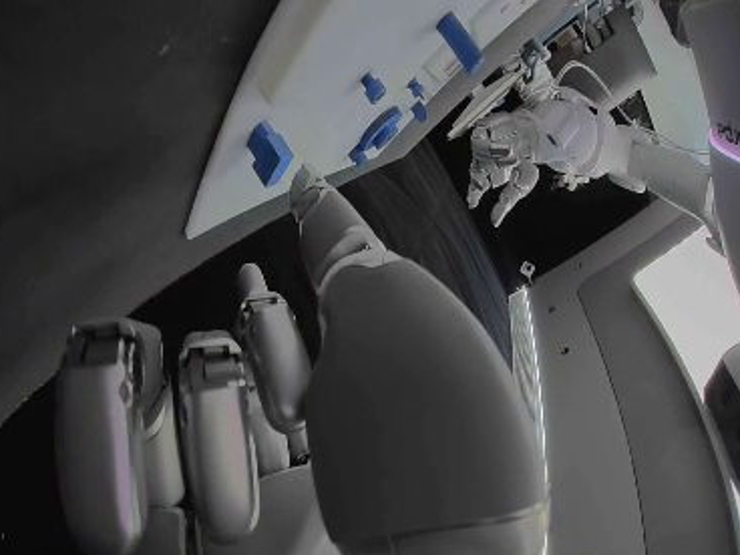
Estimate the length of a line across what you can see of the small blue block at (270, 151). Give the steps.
True span: about 2.0 cm
Opposite edges: (254, 162), (285, 143)
Span in pixels = sqrt((285 - 254)^2 + (162 - 143)^2) = 36 px
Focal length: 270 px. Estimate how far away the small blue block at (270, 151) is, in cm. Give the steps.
Depth = focal length * true span / span in pixels = 270 * 2.0 / 36 = 15.0 cm
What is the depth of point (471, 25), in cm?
19.6
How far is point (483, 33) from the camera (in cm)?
22.0
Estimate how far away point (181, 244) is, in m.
0.199
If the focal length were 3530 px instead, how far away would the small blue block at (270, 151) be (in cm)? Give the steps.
Depth = focal length * true span / span in pixels = 3530 * 2.0 / 36 = 196.1 cm
